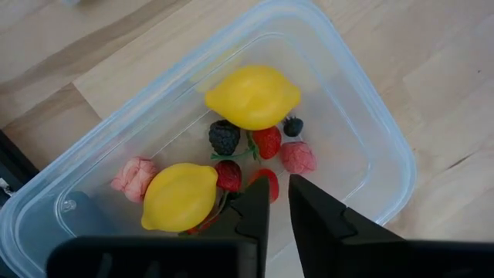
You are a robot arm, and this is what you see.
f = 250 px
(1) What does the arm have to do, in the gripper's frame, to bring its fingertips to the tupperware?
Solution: The move is 12.1 cm left, 3.3 cm down and 3.1 cm forward.
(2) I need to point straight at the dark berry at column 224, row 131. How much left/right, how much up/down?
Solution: Translate 2.8 cm left and 0.2 cm up.
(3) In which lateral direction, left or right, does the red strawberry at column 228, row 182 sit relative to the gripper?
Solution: Hmm, left.
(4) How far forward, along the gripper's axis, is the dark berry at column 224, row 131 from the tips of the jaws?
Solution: Approximately 7.1 cm.
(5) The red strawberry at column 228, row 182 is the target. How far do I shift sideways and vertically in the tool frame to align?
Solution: The alignment correction needed for the red strawberry at column 228, row 182 in the gripper frame is 2.5 cm left and 3.4 cm down.
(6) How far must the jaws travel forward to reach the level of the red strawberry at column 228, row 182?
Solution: That'd be 6.2 cm.
